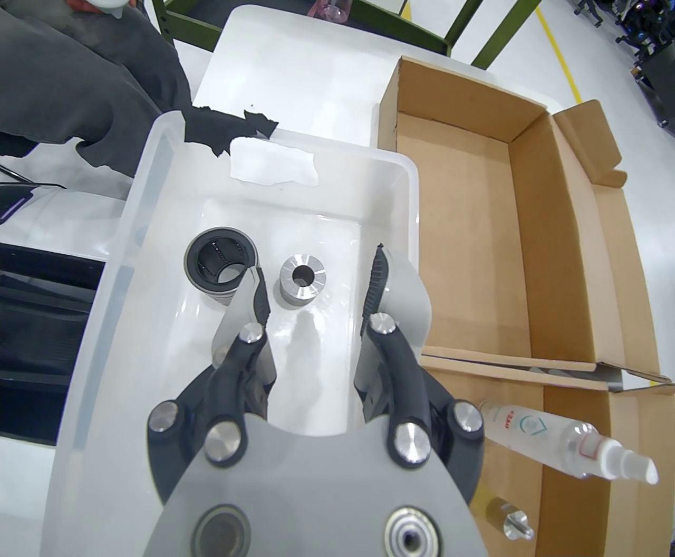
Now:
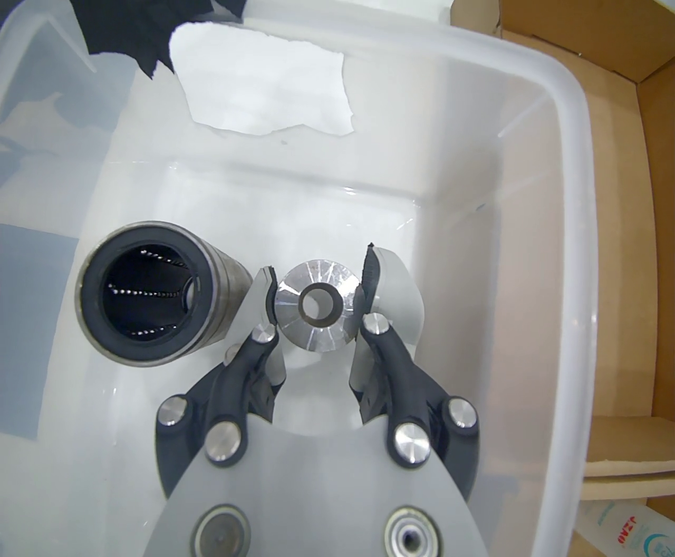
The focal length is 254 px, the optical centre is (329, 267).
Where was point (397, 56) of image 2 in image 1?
[336, 155]
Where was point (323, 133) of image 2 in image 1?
[303, 184]
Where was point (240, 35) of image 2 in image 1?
[265, 143]
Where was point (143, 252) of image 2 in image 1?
[212, 243]
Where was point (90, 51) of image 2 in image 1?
[185, 141]
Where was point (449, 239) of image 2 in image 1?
[375, 241]
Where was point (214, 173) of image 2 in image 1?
[234, 205]
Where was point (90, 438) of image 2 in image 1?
[146, 376]
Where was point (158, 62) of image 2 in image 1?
[224, 151]
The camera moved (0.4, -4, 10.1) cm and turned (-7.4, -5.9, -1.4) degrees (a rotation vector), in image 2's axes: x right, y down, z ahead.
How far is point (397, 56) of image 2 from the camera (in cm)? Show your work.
In image 1: (336, 155)
Lens distortion: too large to triangulate
Depth ~ 8.3 cm
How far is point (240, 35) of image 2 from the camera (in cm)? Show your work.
In image 1: (265, 143)
Lens distortion: too large to triangulate
Depth ~ 8.2 cm
